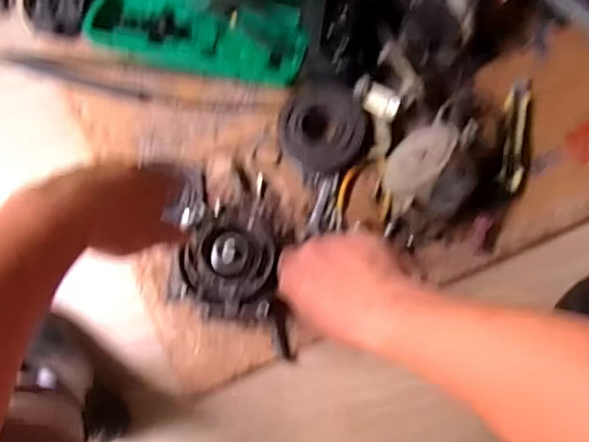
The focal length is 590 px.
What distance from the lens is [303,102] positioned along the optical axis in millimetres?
775

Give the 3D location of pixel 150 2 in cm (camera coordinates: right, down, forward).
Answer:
(-19.7, -29.4, 85.7)

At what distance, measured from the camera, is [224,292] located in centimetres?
58.9

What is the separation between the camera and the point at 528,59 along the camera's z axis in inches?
31.83

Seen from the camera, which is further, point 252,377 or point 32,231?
point 252,377

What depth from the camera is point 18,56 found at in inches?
34.69

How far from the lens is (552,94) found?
791 millimetres

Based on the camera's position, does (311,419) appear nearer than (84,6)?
Yes

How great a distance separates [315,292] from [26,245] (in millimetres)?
194

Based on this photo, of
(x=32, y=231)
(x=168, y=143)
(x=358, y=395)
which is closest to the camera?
(x=32, y=231)

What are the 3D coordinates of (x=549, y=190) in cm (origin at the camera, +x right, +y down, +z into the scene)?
(32.6, -3.5, 75.8)

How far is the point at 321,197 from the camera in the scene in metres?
0.784

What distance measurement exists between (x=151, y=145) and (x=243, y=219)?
281 mm

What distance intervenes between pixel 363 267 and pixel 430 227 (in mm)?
359

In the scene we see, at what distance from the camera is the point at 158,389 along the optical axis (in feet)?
2.445

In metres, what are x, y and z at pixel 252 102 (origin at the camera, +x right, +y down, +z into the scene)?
(-0.056, -0.155, 0.824)

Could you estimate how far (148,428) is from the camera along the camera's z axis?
0.742 metres

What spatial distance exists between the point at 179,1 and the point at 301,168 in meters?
0.290

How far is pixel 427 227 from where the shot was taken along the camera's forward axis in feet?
2.483

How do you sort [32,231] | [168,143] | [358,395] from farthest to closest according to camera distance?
[168,143], [358,395], [32,231]

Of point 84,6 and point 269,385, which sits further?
point 84,6

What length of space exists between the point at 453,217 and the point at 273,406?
33.8 centimetres

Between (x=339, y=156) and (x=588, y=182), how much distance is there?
0.319 m
